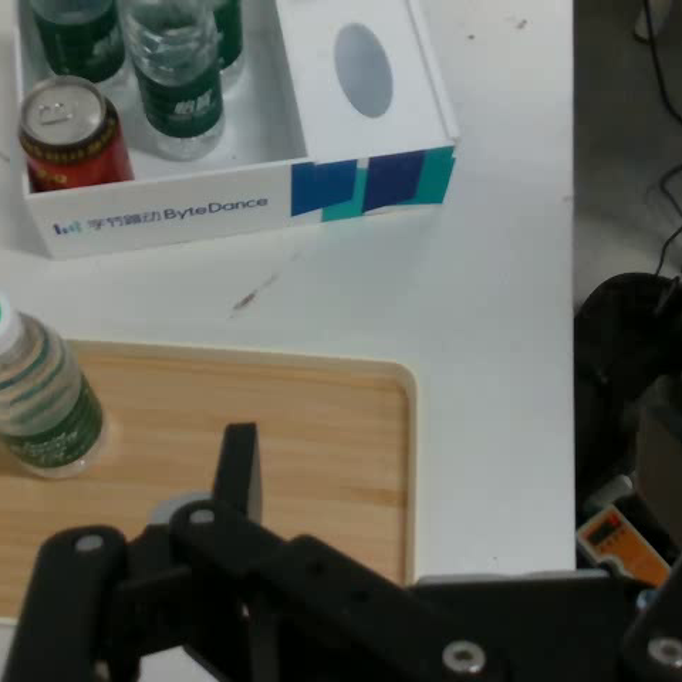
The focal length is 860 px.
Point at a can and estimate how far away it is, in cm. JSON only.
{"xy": [70, 131], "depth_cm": 54.5}
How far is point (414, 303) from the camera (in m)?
0.629
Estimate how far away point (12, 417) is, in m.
0.453
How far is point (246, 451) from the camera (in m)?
0.165
